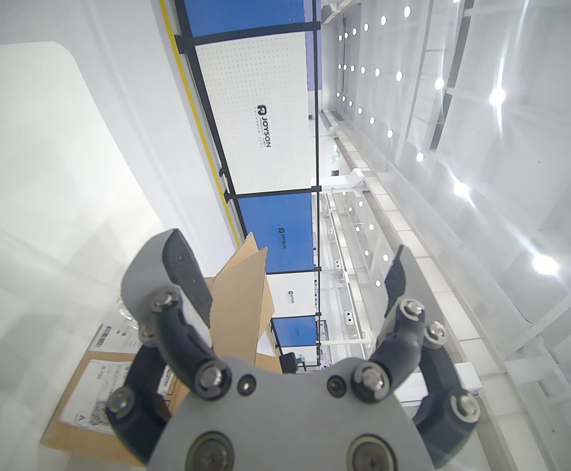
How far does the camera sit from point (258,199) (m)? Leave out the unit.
2.68
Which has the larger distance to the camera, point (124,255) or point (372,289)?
point (372,289)
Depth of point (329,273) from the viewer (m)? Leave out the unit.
7.86
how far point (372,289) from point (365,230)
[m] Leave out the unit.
2.48
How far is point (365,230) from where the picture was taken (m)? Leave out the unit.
9.23
